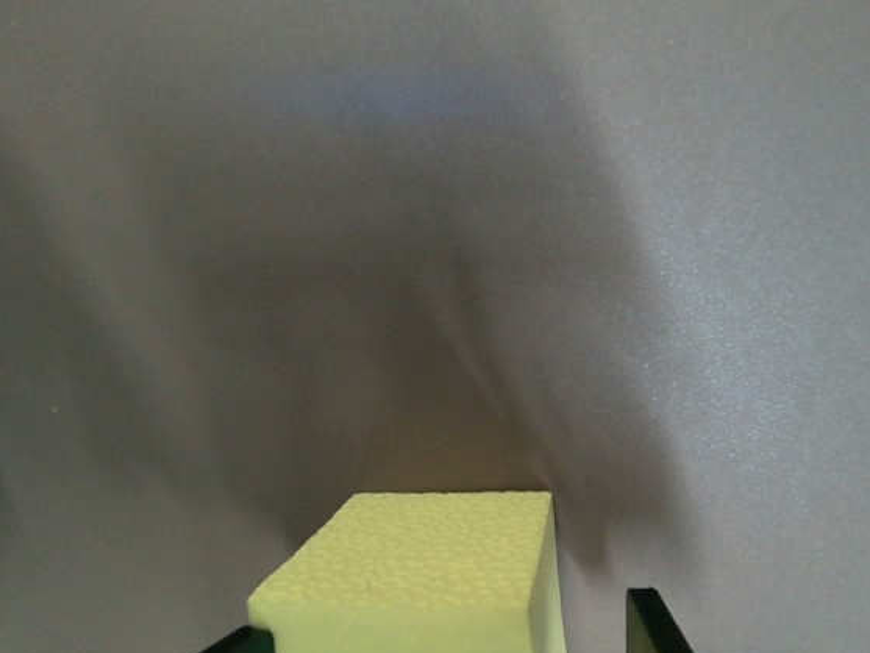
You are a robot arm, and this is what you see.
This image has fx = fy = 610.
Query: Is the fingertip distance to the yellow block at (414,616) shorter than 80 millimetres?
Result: Yep
